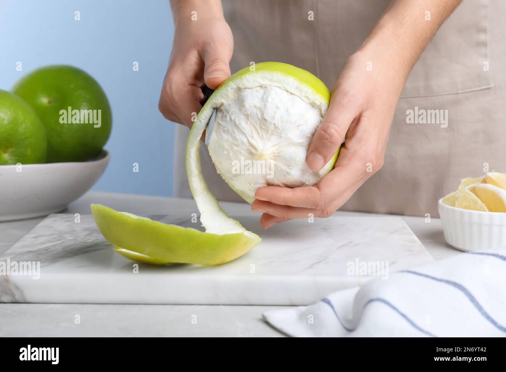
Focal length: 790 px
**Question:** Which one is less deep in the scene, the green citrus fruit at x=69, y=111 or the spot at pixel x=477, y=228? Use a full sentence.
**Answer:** In the comparison between the green citrus fruit at x=69, y=111 and the spot at pixel x=477, y=228, the closer to the camera is the spot at pixel x=477, y=228.

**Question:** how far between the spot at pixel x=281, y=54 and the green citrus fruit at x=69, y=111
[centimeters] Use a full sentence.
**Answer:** Measured in 3D, the distance from the spot at pixel x=281, y=54 to the green citrus fruit at x=69, y=111 is 27.5 centimeters.

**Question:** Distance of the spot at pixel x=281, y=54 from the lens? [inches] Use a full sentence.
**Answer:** The spot at pixel x=281, y=54 appears at a camera distance of 39.4 inches.

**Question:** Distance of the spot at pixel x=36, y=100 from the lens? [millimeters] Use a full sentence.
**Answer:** Measured from the camera, the spot at pixel x=36, y=100 is 964 millimeters away.

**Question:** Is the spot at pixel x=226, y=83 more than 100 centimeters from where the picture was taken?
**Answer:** no

